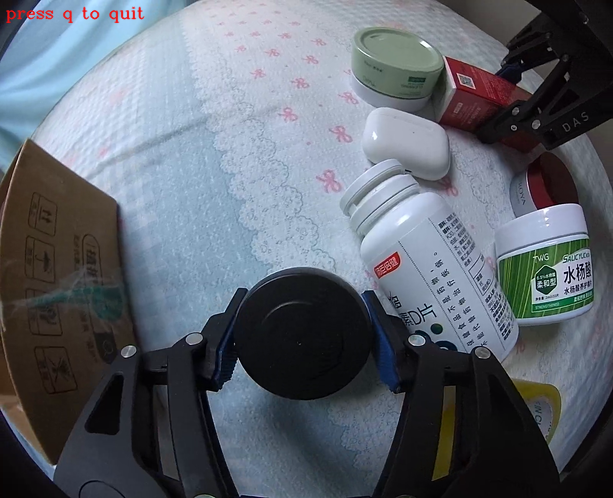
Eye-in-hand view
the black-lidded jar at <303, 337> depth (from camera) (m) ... 0.080
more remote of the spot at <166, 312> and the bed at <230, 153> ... bed at <230, 153>
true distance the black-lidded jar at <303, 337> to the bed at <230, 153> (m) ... 0.124
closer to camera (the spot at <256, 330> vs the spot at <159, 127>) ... spot at <256, 330>
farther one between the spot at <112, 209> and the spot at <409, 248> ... spot at <112, 209>
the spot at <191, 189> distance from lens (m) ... 0.143
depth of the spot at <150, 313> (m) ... 0.123
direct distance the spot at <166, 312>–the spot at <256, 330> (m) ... 0.081
